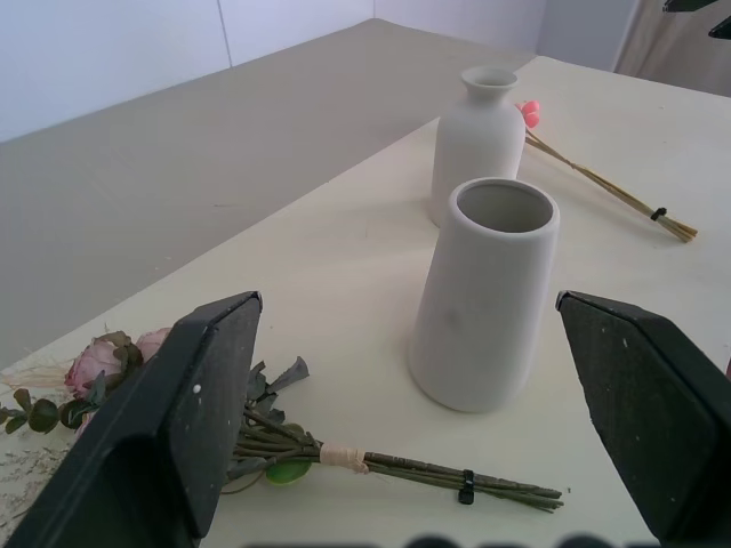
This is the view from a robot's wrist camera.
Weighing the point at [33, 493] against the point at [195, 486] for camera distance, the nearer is the point at [195, 486].
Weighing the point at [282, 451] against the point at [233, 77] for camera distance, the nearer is the point at [282, 451].
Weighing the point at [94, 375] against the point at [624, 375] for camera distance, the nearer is the point at [624, 375].
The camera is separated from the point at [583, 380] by 94 mm.
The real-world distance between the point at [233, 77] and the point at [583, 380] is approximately 783 mm.
